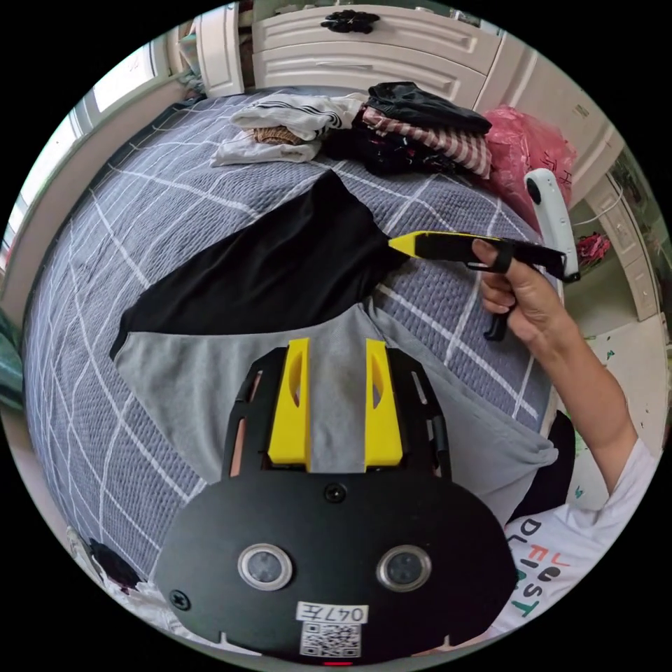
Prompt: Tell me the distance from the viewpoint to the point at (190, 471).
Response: Approximately 17 cm.

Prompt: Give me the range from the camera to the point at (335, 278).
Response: Approximately 23 cm.

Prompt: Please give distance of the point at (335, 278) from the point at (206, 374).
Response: Approximately 19 cm.

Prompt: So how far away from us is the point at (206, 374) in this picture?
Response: Approximately 20 cm.

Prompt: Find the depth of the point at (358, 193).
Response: Approximately 27 cm.

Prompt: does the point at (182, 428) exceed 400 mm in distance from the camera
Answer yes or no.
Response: No.

